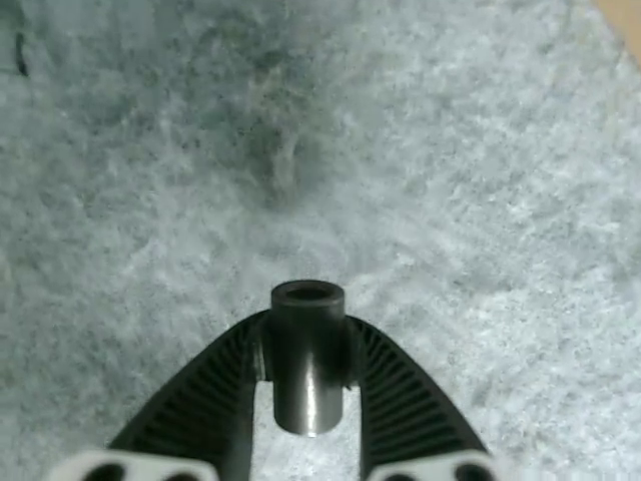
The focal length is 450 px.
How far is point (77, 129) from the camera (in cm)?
16.7
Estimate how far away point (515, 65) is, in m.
0.177
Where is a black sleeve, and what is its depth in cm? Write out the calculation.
Pixel: (307, 376)
Edge pixels: (306, 281), (306, 435)
Apparent size = 435 - 281 = 154 px
Actual size: about 4.0 cm
Depth = focal length * actual size / apparent size = 450 * 4.0 / 154 = 11.7 cm
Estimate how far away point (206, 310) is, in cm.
17.8
